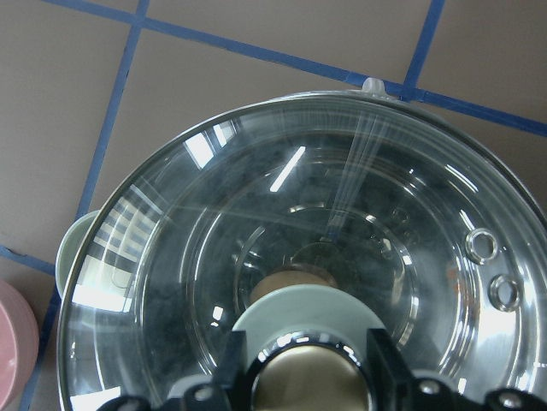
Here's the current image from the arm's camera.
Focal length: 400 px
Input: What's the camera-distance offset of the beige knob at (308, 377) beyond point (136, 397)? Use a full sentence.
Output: The offset in depth of the beige knob at (308, 377) relative to point (136, 397) is 0.9 inches.
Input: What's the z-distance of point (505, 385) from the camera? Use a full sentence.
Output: Along the camera's viewing axis, point (505, 385) is 7.9 inches out.
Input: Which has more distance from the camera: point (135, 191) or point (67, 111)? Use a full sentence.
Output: When point (67, 111) and point (135, 191) are compared by camera distance, the farther is point (67, 111).
